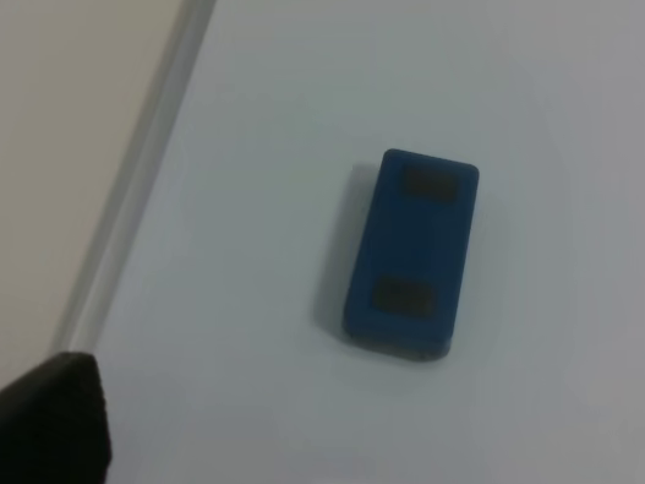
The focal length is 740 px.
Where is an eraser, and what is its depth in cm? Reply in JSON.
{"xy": [410, 256], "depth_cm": 38.7}
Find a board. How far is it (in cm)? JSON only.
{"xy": [573, 96], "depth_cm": 46.7}
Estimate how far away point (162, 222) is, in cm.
42.3
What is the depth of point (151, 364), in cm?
38.3
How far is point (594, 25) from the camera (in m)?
0.493
